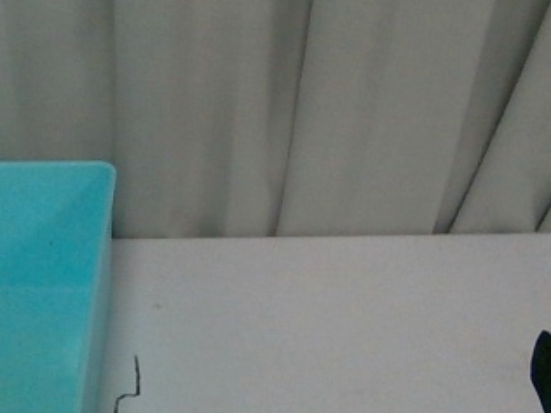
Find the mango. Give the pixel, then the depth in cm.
No mango in view, so I can't say.
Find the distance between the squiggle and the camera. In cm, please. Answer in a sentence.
It's roughly 43 cm from the lens.
